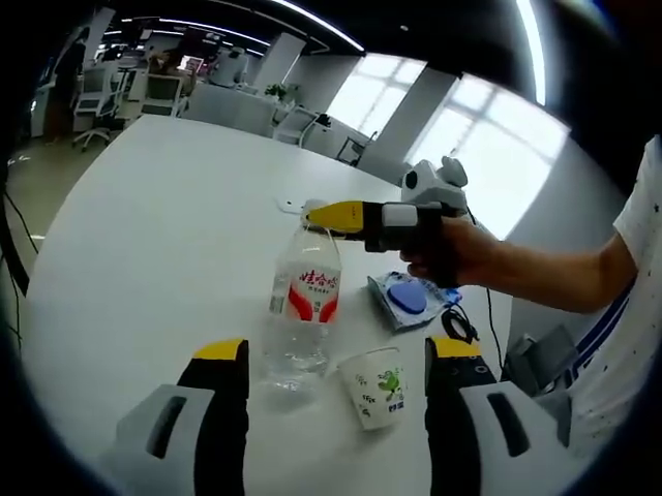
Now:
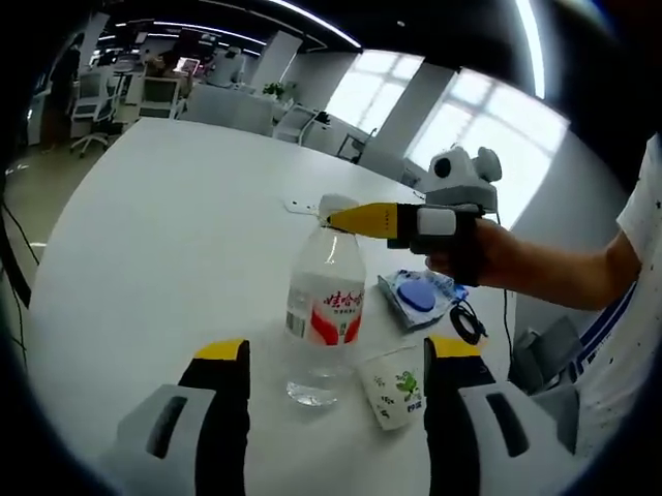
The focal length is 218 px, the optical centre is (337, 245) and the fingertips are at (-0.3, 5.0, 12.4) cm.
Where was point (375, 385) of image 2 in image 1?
[357, 384]
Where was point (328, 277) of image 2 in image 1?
[307, 263]
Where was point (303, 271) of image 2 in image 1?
[287, 260]
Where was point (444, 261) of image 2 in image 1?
[419, 263]
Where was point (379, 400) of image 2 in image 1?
[360, 399]
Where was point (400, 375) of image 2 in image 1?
[382, 374]
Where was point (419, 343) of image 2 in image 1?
[406, 344]
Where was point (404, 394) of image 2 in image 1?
[386, 393]
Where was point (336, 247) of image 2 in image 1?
[318, 243]
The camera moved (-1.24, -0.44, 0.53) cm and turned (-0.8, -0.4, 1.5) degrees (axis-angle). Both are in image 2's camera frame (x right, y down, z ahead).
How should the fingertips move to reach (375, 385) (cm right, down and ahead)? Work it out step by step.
Same point in image 1: (357, 384)
Lens distortion: too large to triangulate
Estimated depth: about 17.9 cm
Right of the camera: about 3.8 cm
Down from the camera: about 13.7 cm
From the fingertips = (right, down, depth) - fingertips = (3.8, 13.7, 17.9) - (-0.3, 5.0, 12.4) = (4.1, 8.7, 5.5) cm
Between the fingers? no
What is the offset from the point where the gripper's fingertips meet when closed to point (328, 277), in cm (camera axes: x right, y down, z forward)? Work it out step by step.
Same point in image 1: (307, 263)
Lens distortion: small
Corrected for the turn = (307, 263) rotated by (0.8, 0.4, -1.5) degrees = (309, 261)
Disparity in x = 309 - 328 = -19 px
Pixels from centre = 309 - 337 = -28 px
Depth = (focal length * move right - pixels from centre * move ahead) / disparity = (218 * (-1.24) - (-28) * 0.53) / (-19) = (-270.32 - (-14.84)) / (-19) = -255.48 / (-19) = 13.4 cm
Right of the camera = (x - centre x) * depth / focal length = (328 - 337) * 13.4 / 218 = -0.6 cm
Down from the camera = (y - centre y) * depth / focal length = (277 - 245) * 13.4 / 218 = 2.0 cm
From the fingertips = (right, down, depth) - fingertips = (-0.6, 2.0, 13.4) - (-0.3, 5.0, 12.4) = (-0.3, -3.0, 1.0) cm
Between the fingers? no
